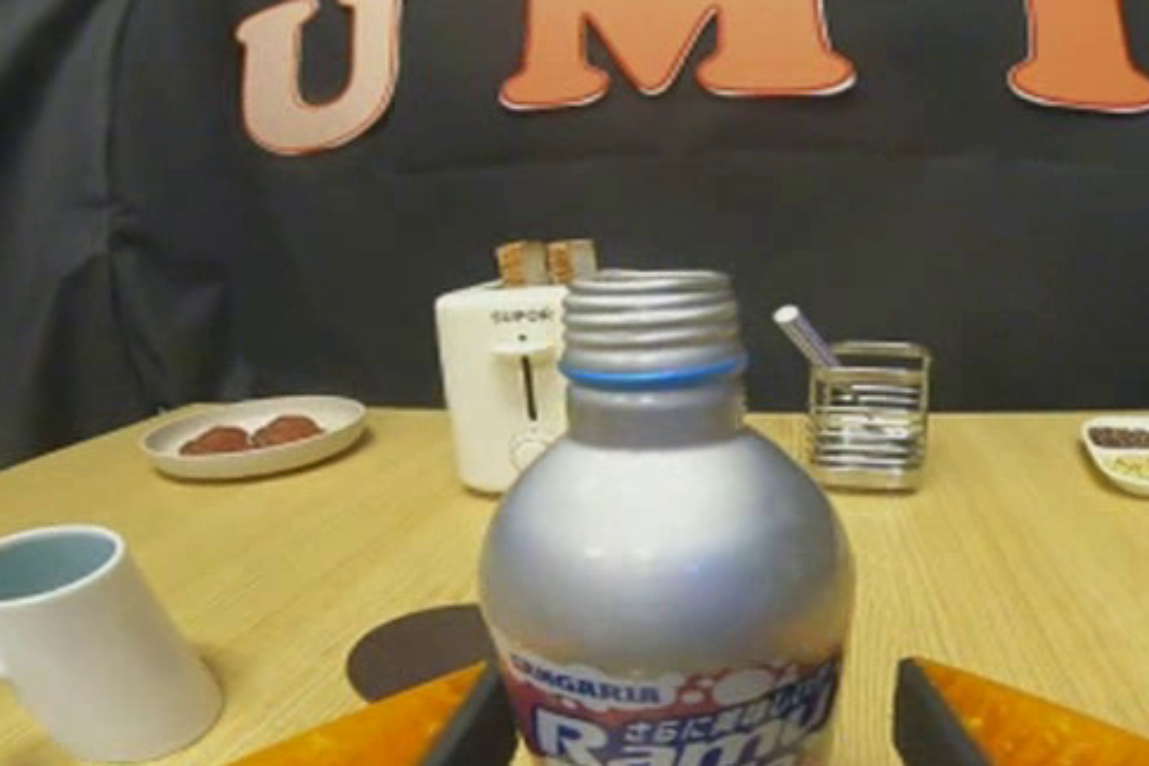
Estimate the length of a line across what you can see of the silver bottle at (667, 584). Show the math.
True size ≈ 6.6 cm
Edge pixels: (482, 555), (848, 614)
Size in pixels = sqrt((848 - 482)^2 + (614 - 555)^2) = 371 px
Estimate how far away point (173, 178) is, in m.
0.791
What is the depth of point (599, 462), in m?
0.130
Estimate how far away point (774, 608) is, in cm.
12.3
